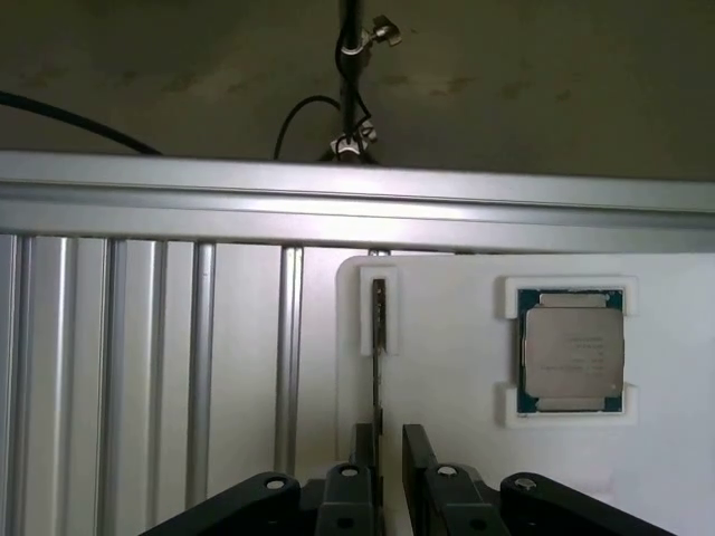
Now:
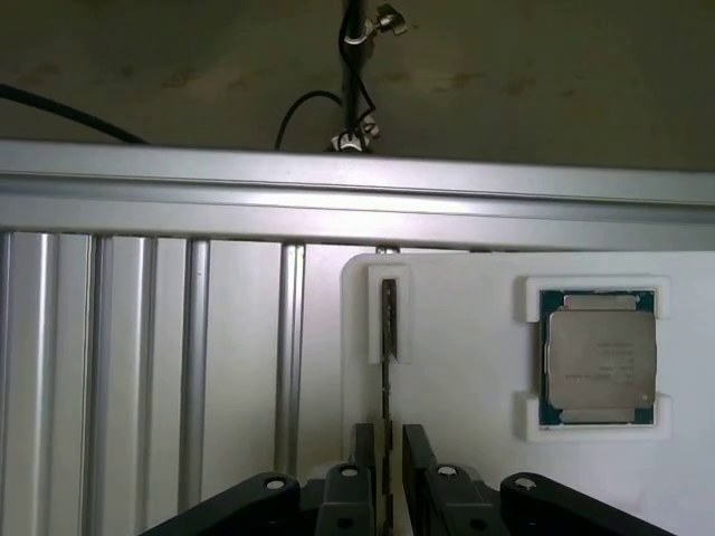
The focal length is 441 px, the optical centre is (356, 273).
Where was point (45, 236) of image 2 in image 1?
[64, 239]
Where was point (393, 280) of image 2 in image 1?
[383, 280]
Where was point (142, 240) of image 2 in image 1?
[153, 243]
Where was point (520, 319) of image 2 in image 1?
[500, 316]
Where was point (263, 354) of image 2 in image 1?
[264, 348]
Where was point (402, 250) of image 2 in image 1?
[393, 252]
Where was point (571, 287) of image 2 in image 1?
[547, 286]
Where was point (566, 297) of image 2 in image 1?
[542, 296]
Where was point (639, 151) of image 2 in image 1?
[634, 153]
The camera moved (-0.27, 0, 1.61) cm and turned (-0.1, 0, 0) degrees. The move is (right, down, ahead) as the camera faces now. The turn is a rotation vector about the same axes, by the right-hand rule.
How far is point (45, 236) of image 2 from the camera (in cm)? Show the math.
Same point in image 1: (64, 239)
Lens distortion: small
Without the rotation = (64, 239) rotated by (0.1, 0, 0) degrees = (64, 238)
Parallax in x = 64 − 45 = 19 px
Pixels from centre = 64 − 356 = -292 px
Depth = (focal length × move right − pixels from centre × move ahead) / parallax = (441 × (-0.27) − (-292) × 1.61) / 19 = (-119.07 − (-470.12)) / 19 = 351.05 / 19 = 18.5 cm
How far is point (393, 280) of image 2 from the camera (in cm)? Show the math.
Same point in image 1: (383, 280)
Lens distortion: small
Without the rotation = (383, 280) rotated by (0.1, 0, 0) degrees = (383, 279)
Parallax in x = 383 − 393 = -10 px
Pixels from centre = 383 − 356 = 27 px
Depth = (focal length × move right − pixels from centre × move ahead) / parallax = (441 × (-0.27) − 27 × 1.61) / (-10) = (-119.07 − 43.47) / (-10) = -162.54 / (-10) = 16.3 cm
